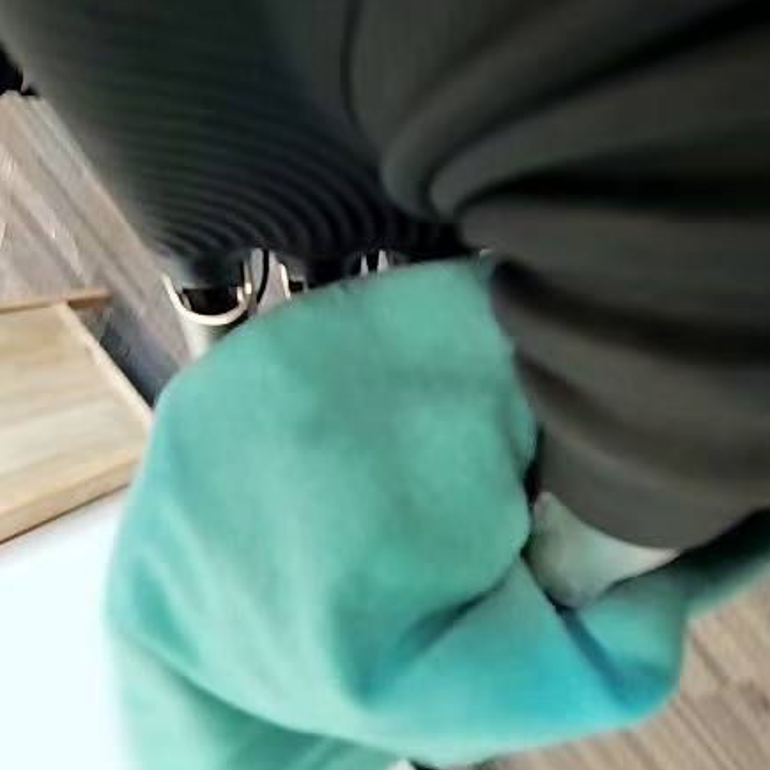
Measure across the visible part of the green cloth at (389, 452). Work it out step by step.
Real size ≈ 8.4 cm
Endpoints: (328, 289), (502, 753)
Size in the image = √((502 - 328)² + (753 - 289)²) = 496 px
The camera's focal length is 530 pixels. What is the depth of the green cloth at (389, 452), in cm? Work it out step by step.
Depth = focal length × real size / size in the image = 530 × 8.4 / 496 = 9.0 cm
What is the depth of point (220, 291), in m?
0.106
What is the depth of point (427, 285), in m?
0.085
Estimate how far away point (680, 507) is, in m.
0.073
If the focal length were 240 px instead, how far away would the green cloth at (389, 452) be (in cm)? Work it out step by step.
Depth = focal length × real size / size in the image = 240 × 8.4 / 496 = 4.1 cm
